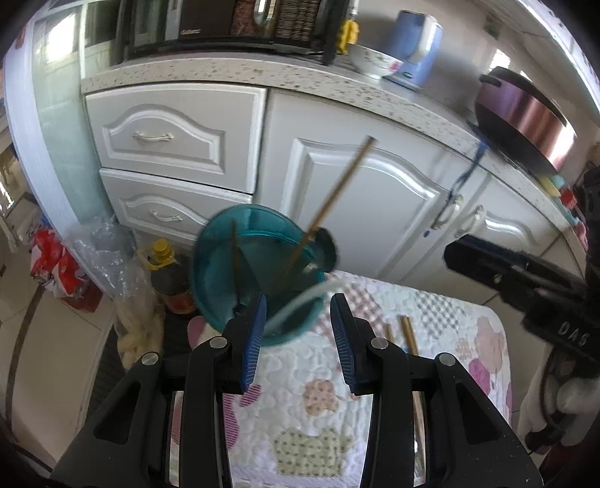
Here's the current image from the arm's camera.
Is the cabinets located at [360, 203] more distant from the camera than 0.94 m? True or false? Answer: false
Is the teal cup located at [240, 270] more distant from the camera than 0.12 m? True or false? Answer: true
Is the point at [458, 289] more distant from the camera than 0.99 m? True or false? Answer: false
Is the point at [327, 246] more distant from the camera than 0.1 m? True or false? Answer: true
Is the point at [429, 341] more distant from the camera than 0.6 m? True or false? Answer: false
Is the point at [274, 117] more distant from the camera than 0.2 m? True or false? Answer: true
